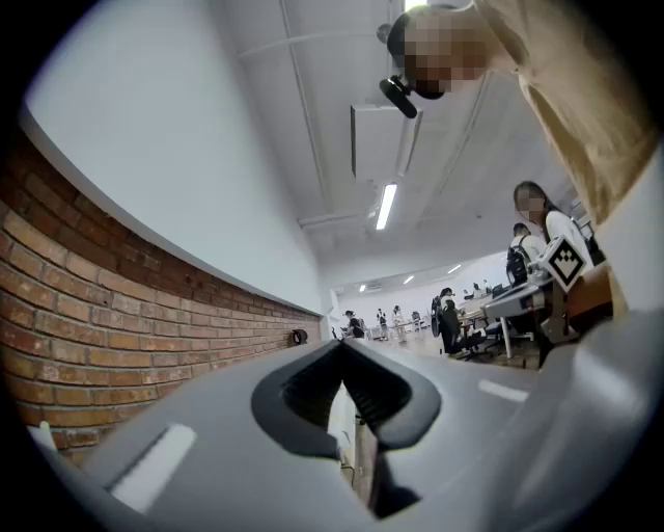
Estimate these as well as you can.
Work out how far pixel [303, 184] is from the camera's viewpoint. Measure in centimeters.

205.6cm

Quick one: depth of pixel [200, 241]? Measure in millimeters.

529mm

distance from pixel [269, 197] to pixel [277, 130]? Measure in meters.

0.824m

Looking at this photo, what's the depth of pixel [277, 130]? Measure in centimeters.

131.9cm

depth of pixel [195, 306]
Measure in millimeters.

574mm

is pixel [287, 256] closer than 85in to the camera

yes

